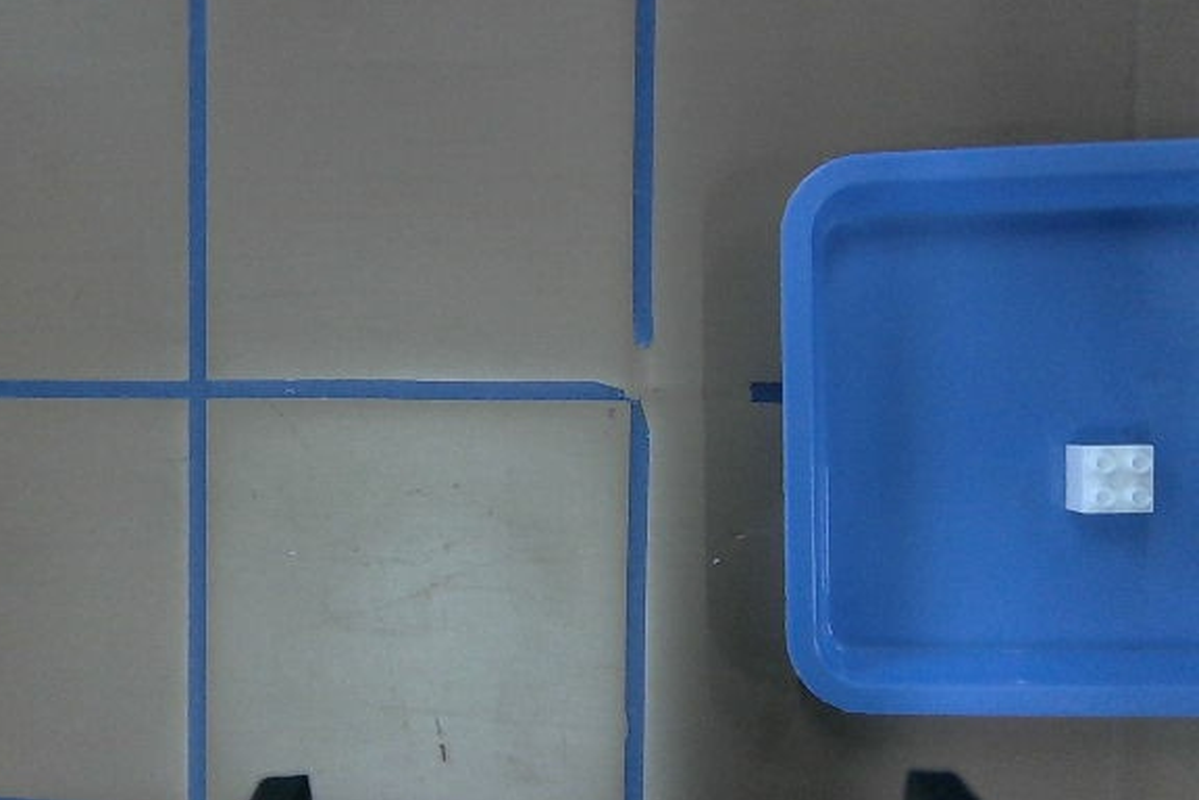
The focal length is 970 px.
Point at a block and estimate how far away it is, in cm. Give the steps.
Position in the image: (1108, 476)
Endpoints: (1109, 444), (1109, 513)
Apparent size = 513 - 444 = 69 px
Real size ~ 3.2 cm
Distance = focal length * real size / apparent size = 970 * 3.2 / 69 = 45.0 cm
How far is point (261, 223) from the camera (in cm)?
52.3
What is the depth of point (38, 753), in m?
0.547
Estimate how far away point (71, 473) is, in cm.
54.0
